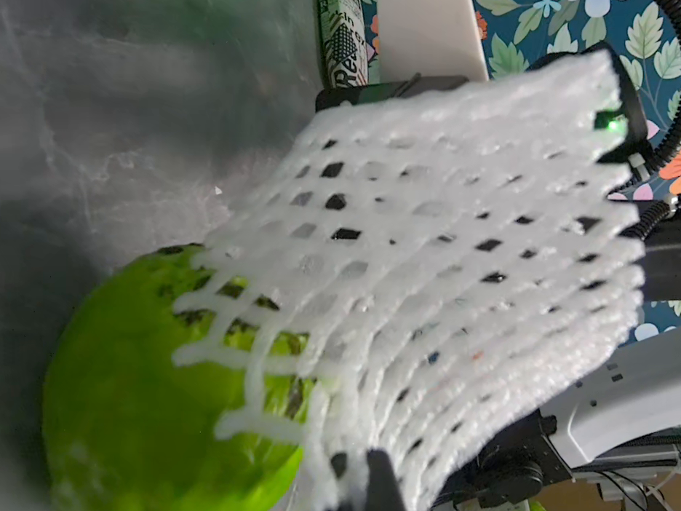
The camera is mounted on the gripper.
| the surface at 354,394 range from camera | 3.8 inches |
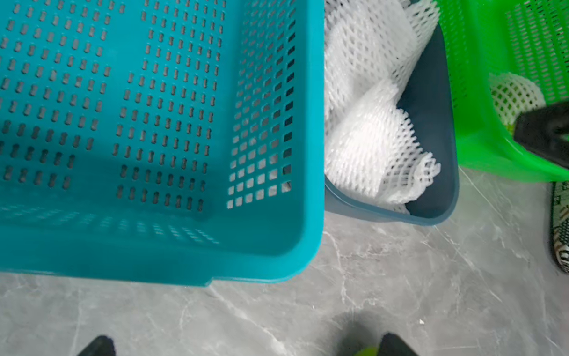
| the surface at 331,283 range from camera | 11.7 inches |
